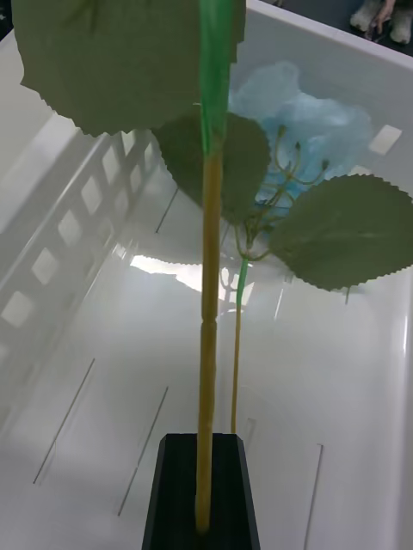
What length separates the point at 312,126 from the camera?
22.1 cm

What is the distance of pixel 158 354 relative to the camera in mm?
227

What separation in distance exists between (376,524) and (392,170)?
252 mm

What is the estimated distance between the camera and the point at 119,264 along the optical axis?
0.25 meters

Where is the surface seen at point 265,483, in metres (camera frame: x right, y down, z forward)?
(0.037, 0.128, 0.205)

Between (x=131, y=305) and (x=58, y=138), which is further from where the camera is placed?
(x=131, y=305)

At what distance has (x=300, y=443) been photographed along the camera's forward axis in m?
0.22

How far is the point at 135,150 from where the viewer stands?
0.24m

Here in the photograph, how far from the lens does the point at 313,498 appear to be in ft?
0.67

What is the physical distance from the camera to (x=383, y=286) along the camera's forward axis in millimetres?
274

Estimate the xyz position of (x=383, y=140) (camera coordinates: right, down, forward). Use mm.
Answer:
(136, -103, 255)

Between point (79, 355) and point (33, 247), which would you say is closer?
point (33, 247)

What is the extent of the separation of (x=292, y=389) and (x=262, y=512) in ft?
0.25

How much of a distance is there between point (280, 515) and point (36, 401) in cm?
16.1

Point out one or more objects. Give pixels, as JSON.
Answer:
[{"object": "blue flower stem", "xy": [209, 326]}]

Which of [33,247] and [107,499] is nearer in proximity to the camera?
[33,247]

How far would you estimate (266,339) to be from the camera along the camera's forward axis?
242 mm

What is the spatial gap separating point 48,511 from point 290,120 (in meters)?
0.27
